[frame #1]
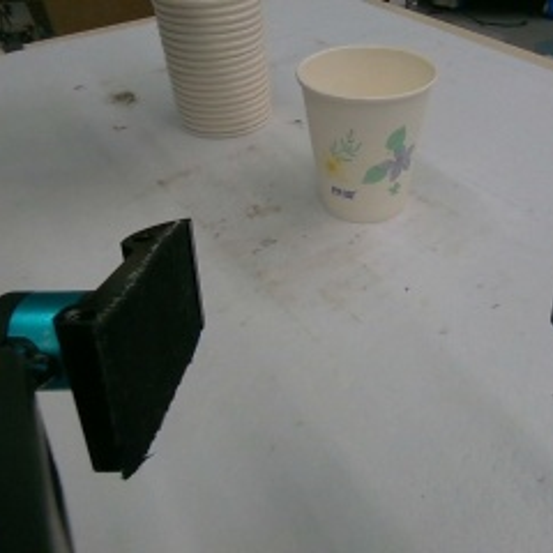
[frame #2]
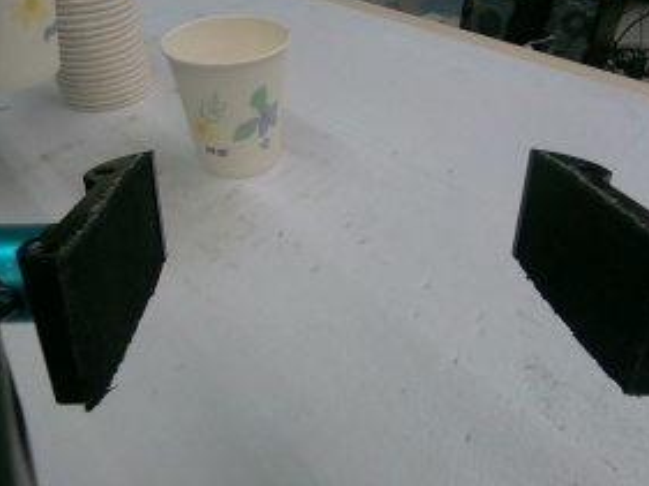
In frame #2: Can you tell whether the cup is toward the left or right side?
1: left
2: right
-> 1
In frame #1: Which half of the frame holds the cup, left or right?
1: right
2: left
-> 1
